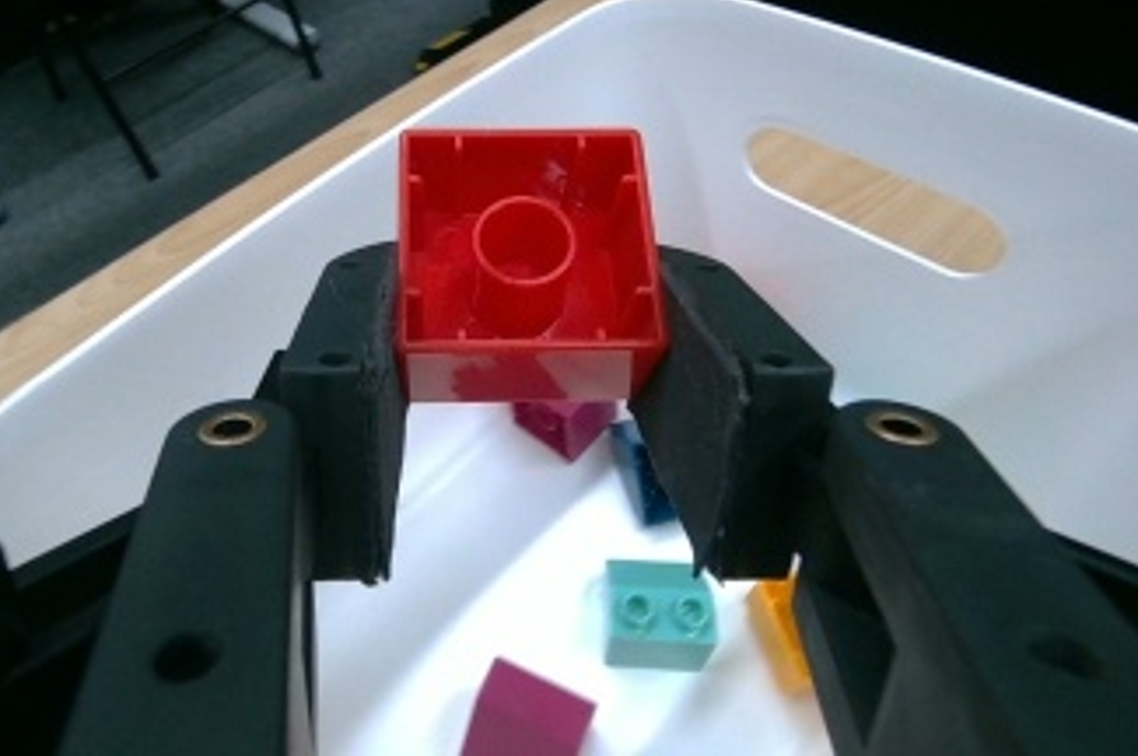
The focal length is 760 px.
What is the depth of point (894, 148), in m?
0.22
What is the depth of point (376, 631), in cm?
26.3
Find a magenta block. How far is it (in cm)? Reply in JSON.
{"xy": [530, 719], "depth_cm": 20.8}
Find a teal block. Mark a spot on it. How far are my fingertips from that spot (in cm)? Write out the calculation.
Where the fingertips would meet: pixel (508, 303), depth ≈ 10.8 cm
Teal block: pixel (660, 600), depth ≈ 23.2 cm
Ahead = object depth - fingertip depth = 23.2 - 10.8 = 12.4 cm
Right of the fingertips ≈ 5.2 cm
Down from the fingertips ≈ 8.5 cm
Total distance = √(ahead² + right² + down²) = √(12.4² + 5.2² + 8.5²) = 15.9 cm
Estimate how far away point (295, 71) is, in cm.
176.1
